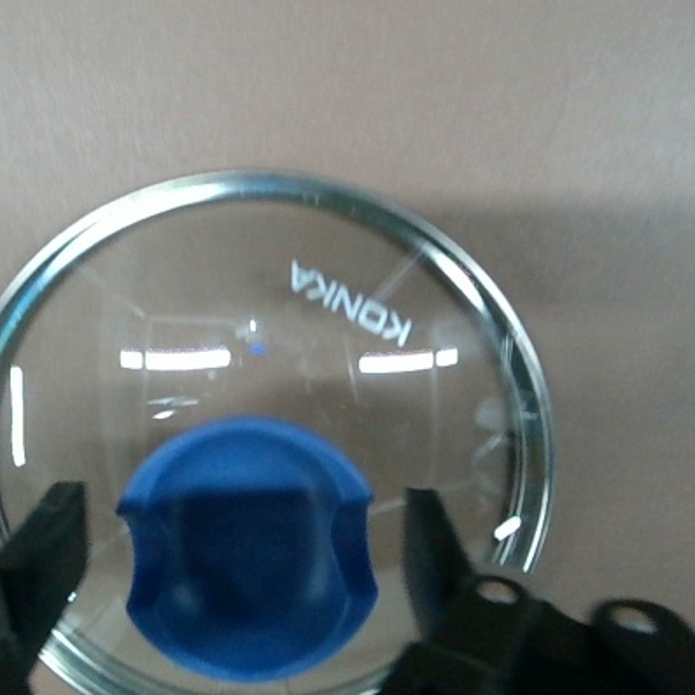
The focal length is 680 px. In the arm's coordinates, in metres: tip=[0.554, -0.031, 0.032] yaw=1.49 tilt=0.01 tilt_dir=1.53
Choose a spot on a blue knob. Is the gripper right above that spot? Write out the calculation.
Blue knob: at (244, 512)
Where the gripper would land: (244, 538)
Gap right in the image ≈ 0.001 m
Gap up in the image ≈ 0.015 m
Image right, in the arm's axes = (cos(yaw), sin(yaw)) = (cos(1.49), sin(1.49)) = (0.081, 0.997)
Image up, in the arm's axes = (-sin(yaw), cos(yaw)) = (-0.997, 0.081)
Move = gap right × image right + gap up × image up = 0.001 × (0.081, 0.997) + 0.015 × (-0.997, 0.081) = (-0.015, 0.002) m
Goal = tip + move = (0.554, -0.031) + (-0.015, 0.002) = (0.539, -0.029) m
Length of the move = √((-0.015)² + 0.002²) = 0.015 m
Lined up (within 0.02 m)? 0.015 < 0.02, so yes
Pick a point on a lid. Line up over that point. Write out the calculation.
Lid: at (294, 301)
Where the gripper would land: (244, 538)
Gap right in the image ≈ 0.014 m
Gap up in the image ≈ 0.053 m
Image right, in the arm's axes = (cos(yaw), sin(yaw)) = (cos(1.49), sin(1.49)) = (0.081, 0.997)
Image up, in the arm's axes = (-sin(yaw), cos(yaw)) = (-0.997, 0.081)
Move = gap right × image right + gap up × image up = 0.014 × (0.081, 0.997) + 0.053 × (-0.997, 0.081) = (-0.052, 0.018) m
Goal = tip + move = (0.554, -0.031) + (-0.052, 0.018) = (0.502, -0.013) m
Length of the move = √((-0.052)² + 0.018²) = 0.055 m
Lined up to begin with (within 0.02 m)? 0.055 ≥ 0.02, so no
